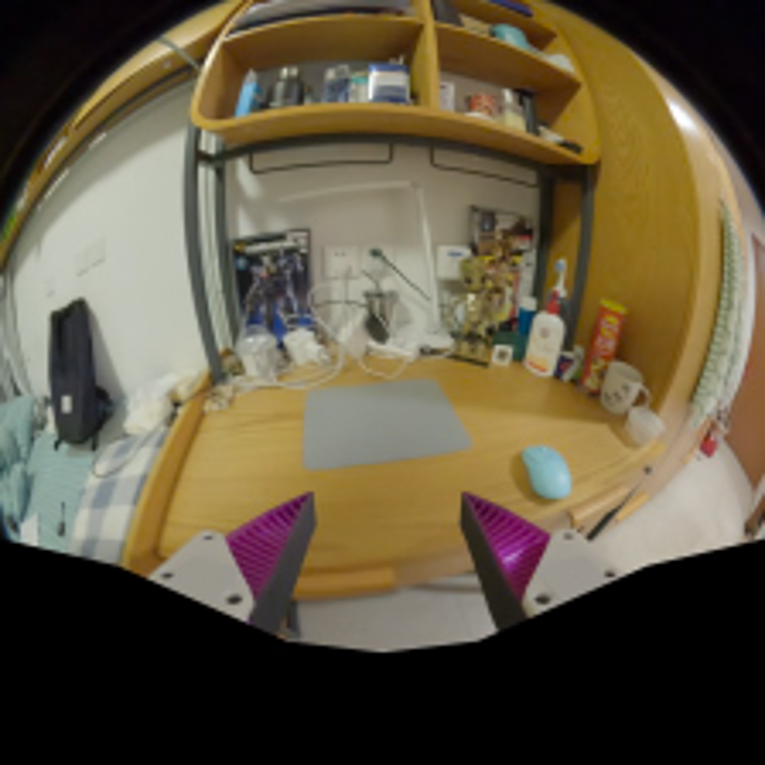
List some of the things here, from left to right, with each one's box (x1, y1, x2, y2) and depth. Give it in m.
- white desk lamp: [280, 181, 454, 352], 0.773 m
- gray mouse pad: [304, 379, 471, 471], 0.511 m
- blue computer mouse: [523, 447, 570, 499], 0.361 m
- white pump bottle: [523, 294, 567, 376], 0.596 m
- red snack canister: [581, 301, 628, 396], 0.514 m
- white mug: [601, 362, 652, 413], 0.469 m

